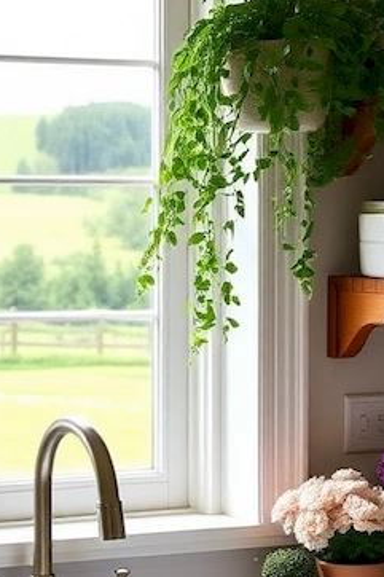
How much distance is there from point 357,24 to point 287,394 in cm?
56

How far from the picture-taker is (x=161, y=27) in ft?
8.71

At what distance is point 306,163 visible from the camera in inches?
99.8

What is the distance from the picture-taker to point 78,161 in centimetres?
262

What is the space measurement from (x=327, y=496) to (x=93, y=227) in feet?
1.86

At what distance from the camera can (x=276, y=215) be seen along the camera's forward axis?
8.25 ft

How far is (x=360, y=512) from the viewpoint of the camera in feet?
7.86

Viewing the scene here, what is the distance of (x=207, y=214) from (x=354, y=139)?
252 mm

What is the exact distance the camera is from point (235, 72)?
2.37m

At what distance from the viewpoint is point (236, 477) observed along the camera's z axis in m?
2.61

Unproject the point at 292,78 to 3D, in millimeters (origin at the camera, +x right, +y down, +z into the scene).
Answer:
(139, -290, 2363)

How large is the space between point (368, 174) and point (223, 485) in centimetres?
54

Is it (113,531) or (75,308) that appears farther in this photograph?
(75,308)

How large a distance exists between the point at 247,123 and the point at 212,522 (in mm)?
624

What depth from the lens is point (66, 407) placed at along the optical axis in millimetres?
2615

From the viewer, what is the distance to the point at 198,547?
98.9 inches

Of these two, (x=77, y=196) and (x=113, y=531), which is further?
(x=77, y=196)

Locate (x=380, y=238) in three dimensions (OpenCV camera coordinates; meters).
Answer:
(0.27, -0.07, 2.47)

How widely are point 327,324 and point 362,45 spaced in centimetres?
45

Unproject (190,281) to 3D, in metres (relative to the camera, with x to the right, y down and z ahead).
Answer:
(0.00, -0.01, 2.67)

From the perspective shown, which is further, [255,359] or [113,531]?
[255,359]
